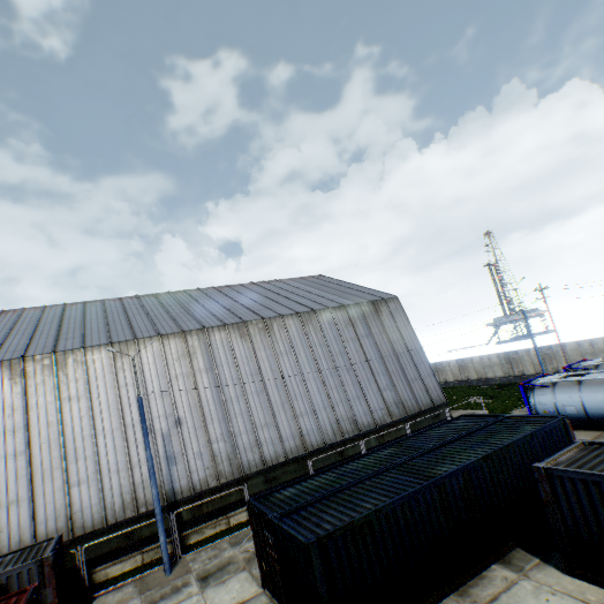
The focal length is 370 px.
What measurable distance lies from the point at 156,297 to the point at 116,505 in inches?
725

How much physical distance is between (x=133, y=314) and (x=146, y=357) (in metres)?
7.17

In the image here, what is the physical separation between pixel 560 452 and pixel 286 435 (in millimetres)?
15518

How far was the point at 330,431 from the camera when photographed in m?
24.7

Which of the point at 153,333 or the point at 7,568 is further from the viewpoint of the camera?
the point at 153,333

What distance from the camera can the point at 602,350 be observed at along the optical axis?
3486 cm

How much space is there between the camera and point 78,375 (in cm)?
2062

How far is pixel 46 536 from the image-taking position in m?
16.9

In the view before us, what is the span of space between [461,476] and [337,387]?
1468 centimetres

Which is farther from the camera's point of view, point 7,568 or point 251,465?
point 251,465

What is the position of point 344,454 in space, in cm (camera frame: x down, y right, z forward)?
(1026, 280, 2449)

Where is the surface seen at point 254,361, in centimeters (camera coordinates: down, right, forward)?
(412, -327, 2505)

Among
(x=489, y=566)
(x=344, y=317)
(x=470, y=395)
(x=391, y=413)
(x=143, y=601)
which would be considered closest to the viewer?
(x=489, y=566)

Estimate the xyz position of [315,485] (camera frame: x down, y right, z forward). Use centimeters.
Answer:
(707, 51, 1399)

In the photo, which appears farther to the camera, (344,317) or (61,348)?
(344,317)

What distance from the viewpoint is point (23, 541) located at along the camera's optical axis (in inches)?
651

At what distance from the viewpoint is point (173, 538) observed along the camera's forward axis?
16889 mm

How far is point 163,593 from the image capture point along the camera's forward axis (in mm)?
14343

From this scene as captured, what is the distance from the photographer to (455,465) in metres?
12.8

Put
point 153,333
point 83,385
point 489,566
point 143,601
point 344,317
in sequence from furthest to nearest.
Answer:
point 344,317 → point 153,333 → point 83,385 → point 143,601 → point 489,566

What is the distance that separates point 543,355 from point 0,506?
45857 millimetres

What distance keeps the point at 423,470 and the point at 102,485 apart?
631 inches

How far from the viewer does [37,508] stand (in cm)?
1725
